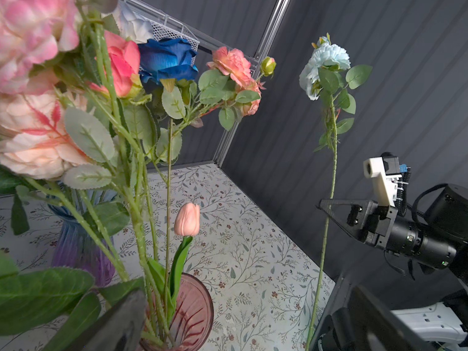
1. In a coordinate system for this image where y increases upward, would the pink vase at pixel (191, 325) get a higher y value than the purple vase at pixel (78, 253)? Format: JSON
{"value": "no"}
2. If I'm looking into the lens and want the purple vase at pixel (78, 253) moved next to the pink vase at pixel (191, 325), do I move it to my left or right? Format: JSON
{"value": "left"}
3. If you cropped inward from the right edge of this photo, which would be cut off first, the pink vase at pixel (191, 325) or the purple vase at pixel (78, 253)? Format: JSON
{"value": "the pink vase"}
